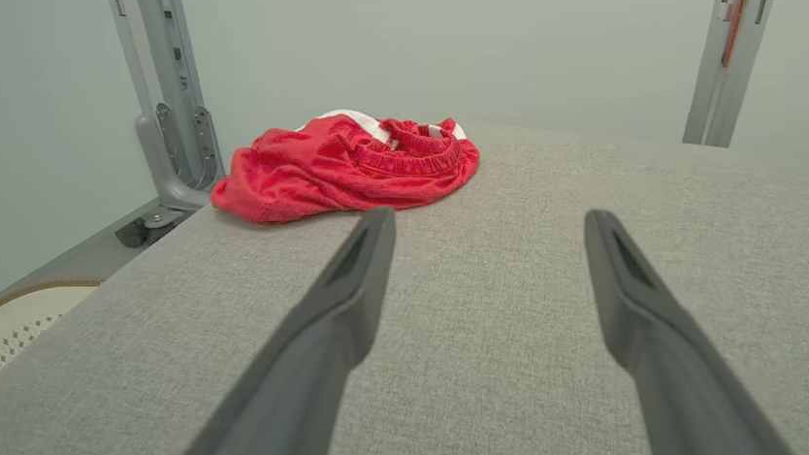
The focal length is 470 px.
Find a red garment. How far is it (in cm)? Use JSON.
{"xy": [321, 168], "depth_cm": 37.1}
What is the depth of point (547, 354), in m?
0.257
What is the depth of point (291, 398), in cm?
6.4
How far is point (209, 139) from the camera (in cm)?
106.3
